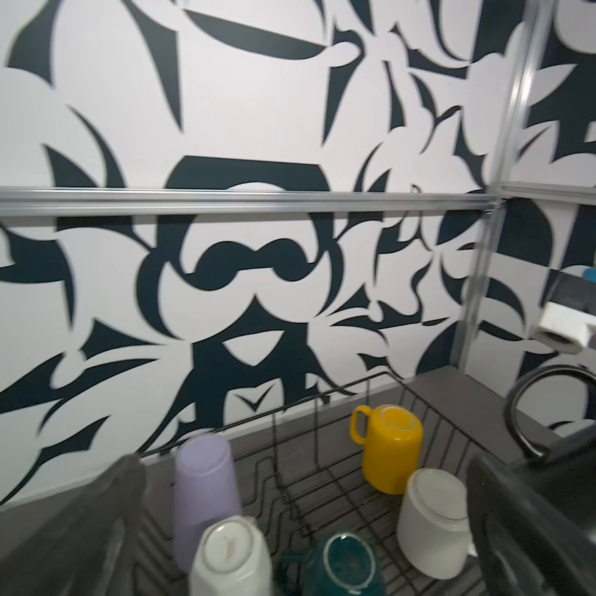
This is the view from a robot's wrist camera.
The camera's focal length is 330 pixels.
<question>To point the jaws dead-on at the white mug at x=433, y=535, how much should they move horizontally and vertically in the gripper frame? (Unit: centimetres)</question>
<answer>15.5 centimetres right, 32.4 centimetres down</answer>
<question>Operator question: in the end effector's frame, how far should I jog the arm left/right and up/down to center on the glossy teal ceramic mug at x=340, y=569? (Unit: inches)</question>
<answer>1.5 inches right, 10.0 inches down</answer>
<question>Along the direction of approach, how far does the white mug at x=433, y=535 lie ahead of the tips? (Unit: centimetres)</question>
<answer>Approx. 15.8 centimetres</answer>
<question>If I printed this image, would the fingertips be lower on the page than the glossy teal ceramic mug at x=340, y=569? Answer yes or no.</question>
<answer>No</answer>
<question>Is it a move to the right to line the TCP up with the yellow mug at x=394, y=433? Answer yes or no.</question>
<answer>Yes</answer>
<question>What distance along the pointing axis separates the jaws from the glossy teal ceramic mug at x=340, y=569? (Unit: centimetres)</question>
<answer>Approx. 9.4 centimetres</answer>
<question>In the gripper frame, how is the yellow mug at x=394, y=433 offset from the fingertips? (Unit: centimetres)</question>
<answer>14.0 centimetres right, 31.2 centimetres down, 28.3 centimetres forward</answer>
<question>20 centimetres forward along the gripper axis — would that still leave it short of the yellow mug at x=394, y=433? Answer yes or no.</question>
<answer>Yes</answer>
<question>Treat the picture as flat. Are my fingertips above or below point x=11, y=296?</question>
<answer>Below</answer>
